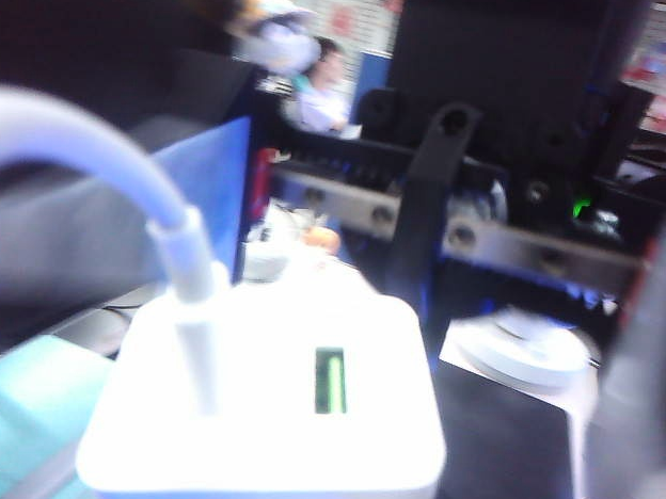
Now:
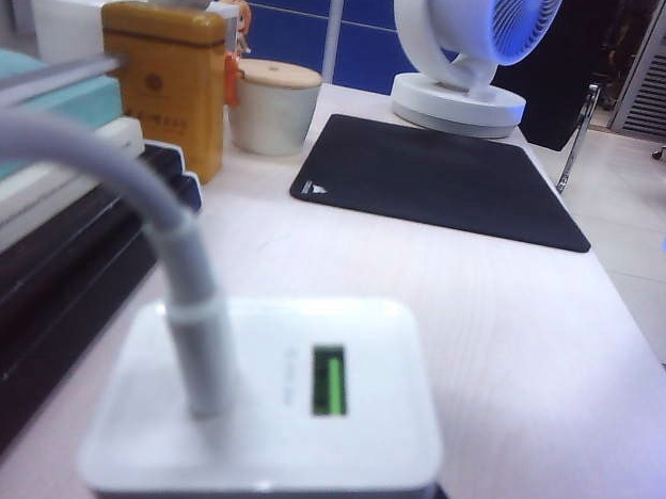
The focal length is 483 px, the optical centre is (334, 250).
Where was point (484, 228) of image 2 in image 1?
out of view
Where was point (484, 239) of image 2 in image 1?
out of view
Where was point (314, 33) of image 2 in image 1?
hidden
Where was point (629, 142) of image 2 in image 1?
out of view
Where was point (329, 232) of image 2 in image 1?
out of view
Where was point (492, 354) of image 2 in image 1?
out of view
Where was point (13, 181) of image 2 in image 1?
out of view
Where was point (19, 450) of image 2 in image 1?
out of view
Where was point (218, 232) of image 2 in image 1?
out of view
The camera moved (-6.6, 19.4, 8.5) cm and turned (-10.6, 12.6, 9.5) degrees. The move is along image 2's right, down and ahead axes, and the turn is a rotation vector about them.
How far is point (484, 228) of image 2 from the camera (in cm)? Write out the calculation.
Same point in image 1: out of view, so can't triangulate
Depth by eye ≈ 42.5 cm
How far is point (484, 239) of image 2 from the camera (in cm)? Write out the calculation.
Same point in image 1: out of view, so can't triangulate
Depth by eye ≈ 41.5 cm
